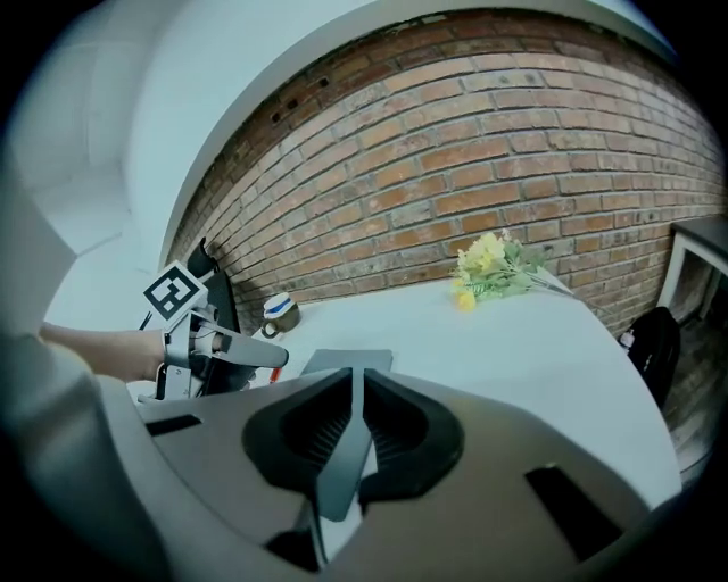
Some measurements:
Which is closer to where the photo was taken from, pixel [447, 166] or pixel [382, 283]? Tell me briefly.
Pixel [447, 166] is the nearer one.

So how far away from us is pixel [480, 167] in this picture? [inches] Tell me briefly.
It's about 12.7 inches away.

which is nearer, pixel [469, 177] or pixel [212, 352]
Tell me briefly.
Pixel [212, 352] is nearer the lens.

how far is it pixel [382, 283] to pixel [212, 352]
[inches] Tell me briefly.
Roughly 19.4 inches in a straight line.

Give me the range from the camera to pixel [353, 225]. [inches] Tell me briefly.
It's about 20.1 inches away.

How much distance separates the camera from pixel [370, 234]? [inches] Tell me briefly.
I'd estimate 19.9 inches.

Find the real distance, not the image one, between pixel [480, 167] and pixel [370, 234]. [inches] Tell me briefly.
About 13.8 inches, straight-line.

In the actual world, pixel [447, 166] is how far from pixel [353, 225]? [inches] Tell me briefly.
Approximately 12.1 inches.

